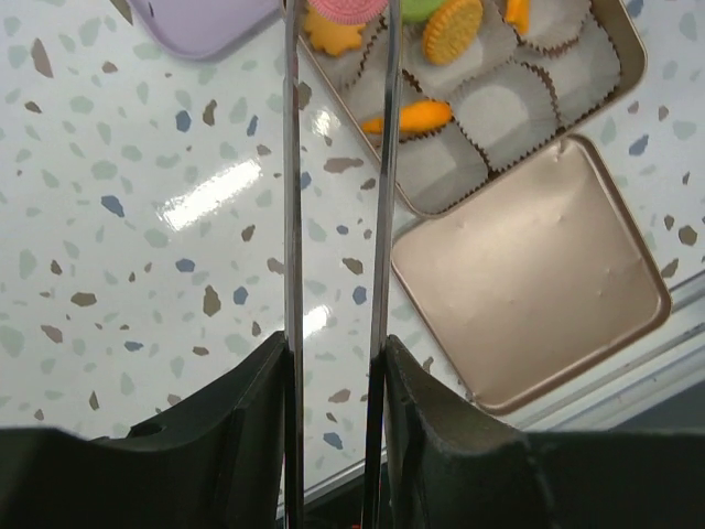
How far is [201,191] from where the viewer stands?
0.343 meters

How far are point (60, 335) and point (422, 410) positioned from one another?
1.286 feet

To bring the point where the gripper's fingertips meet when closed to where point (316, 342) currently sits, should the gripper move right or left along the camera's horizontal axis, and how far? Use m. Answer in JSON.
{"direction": "left", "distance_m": 0.029}

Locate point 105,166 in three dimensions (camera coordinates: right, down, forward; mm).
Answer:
(-202, -80, 338)

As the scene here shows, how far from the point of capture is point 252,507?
78 millimetres

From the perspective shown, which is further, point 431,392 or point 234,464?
point 431,392

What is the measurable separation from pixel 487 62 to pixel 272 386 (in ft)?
1.006

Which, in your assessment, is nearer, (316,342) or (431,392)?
(431,392)

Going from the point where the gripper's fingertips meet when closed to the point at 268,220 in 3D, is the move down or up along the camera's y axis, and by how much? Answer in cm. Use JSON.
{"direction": "up", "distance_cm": 6.3}

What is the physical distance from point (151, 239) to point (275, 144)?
129 mm

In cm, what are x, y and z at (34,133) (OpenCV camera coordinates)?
(-25.4, -10.5, 33.1)

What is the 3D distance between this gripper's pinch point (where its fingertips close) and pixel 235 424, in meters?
0.076

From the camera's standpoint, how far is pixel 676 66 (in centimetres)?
33.2

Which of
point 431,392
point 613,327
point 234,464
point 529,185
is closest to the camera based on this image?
point 234,464

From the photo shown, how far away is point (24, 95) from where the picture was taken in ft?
1.068

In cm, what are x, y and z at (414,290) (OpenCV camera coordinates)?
(4.6, 1.9, 36.1)

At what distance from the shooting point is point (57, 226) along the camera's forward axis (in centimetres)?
34.6

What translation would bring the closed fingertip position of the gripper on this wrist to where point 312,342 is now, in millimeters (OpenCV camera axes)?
(-33, 39, 222)

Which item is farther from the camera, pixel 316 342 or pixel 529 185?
pixel 316 342

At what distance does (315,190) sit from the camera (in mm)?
345

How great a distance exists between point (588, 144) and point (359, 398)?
283 mm

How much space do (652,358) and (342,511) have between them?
0.314 m

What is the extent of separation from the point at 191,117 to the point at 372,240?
172 millimetres

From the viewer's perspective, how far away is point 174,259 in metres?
0.354

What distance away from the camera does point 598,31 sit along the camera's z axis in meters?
0.297

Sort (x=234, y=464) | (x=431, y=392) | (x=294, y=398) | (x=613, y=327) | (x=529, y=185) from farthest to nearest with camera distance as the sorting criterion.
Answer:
(x=613, y=327)
(x=529, y=185)
(x=294, y=398)
(x=431, y=392)
(x=234, y=464)

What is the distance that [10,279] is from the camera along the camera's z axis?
1.161 ft
